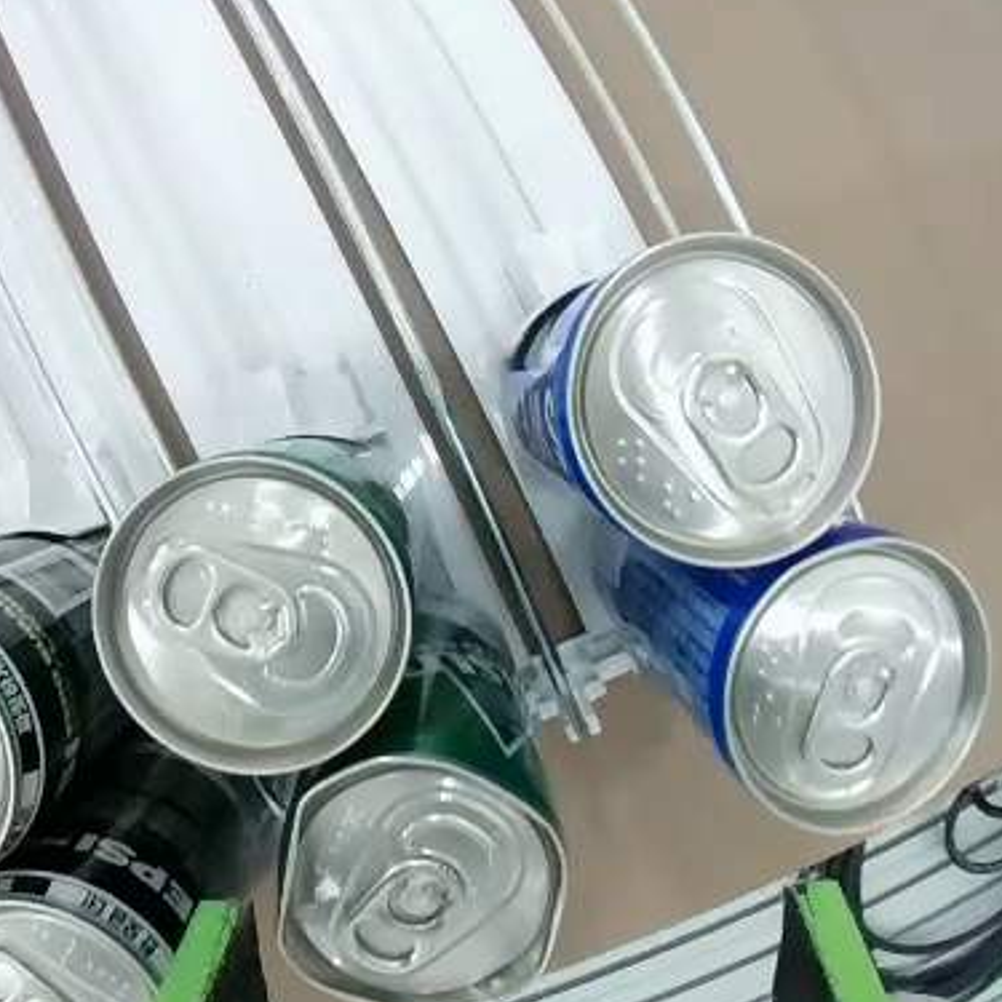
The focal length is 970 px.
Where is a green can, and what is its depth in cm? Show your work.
Location: (420, 896)
Edge pixels: (292, 806), (551, 806)
Size in the image = 551 - 292 = 259 px
Physical size ≈ 4.2 cm
Distance from the camera = focal length * physical size / size in the image = 970 * 4.2 / 259 = 15.7 cm
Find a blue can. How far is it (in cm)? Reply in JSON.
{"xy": [832, 663], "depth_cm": 14.6}
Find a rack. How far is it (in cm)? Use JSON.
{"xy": [279, 316], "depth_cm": 26.9}
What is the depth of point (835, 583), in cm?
14.4
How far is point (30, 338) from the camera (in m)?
0.275
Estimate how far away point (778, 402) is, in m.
0.137
